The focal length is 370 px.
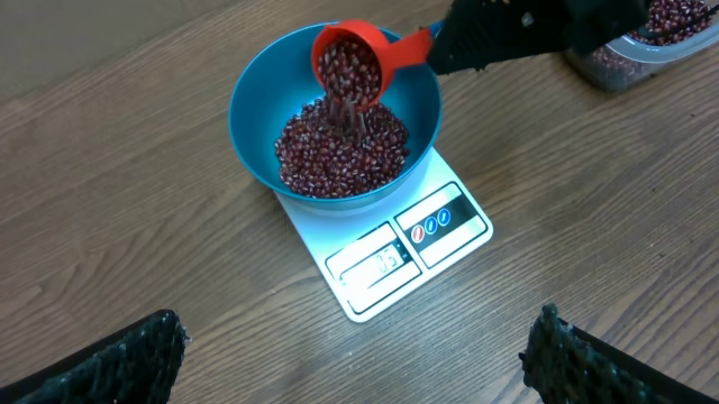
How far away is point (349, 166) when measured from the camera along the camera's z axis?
0.317 metres

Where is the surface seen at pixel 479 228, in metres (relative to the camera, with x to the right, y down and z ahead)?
(0.106, 0.023, 0.329)

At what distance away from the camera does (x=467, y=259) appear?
33.5 cm

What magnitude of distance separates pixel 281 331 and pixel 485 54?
0.270 metres

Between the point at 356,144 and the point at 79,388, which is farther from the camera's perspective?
the point at 356,144

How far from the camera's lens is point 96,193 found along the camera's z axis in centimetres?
38.7

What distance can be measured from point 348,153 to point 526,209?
178mm

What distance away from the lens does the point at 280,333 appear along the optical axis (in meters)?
0.321

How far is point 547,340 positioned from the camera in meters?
0.087

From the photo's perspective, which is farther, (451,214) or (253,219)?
(253,219)

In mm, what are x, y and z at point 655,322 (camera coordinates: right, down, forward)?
(249, 101, 305)

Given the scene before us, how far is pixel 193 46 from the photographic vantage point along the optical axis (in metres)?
0.459

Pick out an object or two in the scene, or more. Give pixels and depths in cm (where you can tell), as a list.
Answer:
- white scale (410,242): 32.5 cm
- blue bowl (253,112): 31.5 cm
- clear tub (635,56)

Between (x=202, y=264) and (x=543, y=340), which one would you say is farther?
(x=202, y=264)

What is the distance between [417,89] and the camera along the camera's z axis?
0.317 metres

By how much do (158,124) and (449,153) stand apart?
0.329 m

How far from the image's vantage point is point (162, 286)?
344mm

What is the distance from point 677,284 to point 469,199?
19.4 cm
